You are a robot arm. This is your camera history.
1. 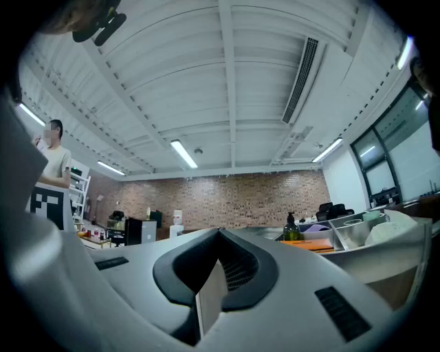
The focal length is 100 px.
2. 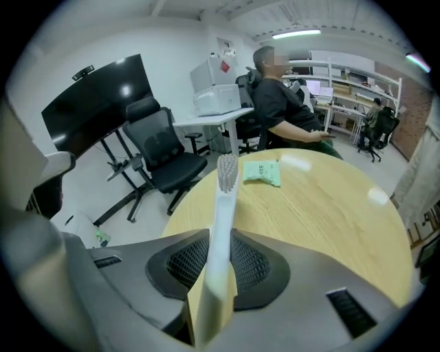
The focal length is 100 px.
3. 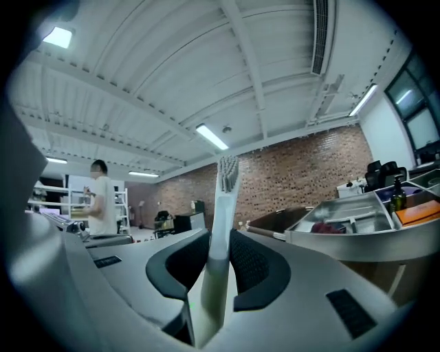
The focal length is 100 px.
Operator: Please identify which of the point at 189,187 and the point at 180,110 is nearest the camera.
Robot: The point at 180,110
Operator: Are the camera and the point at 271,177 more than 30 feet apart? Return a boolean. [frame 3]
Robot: False
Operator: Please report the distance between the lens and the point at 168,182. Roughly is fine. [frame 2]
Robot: 3 feet
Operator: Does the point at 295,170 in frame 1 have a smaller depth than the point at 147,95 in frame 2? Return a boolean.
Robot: False
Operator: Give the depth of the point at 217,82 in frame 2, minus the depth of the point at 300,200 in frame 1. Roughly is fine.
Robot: -8 feet
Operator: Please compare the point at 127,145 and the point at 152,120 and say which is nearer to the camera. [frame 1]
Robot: The point at 152,120
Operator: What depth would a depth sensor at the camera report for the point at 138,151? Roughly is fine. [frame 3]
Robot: 12 feet
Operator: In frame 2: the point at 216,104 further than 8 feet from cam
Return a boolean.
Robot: False
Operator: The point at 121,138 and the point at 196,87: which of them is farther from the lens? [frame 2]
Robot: The point at 196,87
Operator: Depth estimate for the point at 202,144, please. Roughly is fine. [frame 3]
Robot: 13 feet
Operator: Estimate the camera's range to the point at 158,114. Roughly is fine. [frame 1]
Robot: 7 feet
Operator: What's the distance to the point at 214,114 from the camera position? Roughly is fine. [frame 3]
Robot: 9 feet
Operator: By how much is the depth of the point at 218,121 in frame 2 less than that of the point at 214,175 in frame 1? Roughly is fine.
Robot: 13 feet
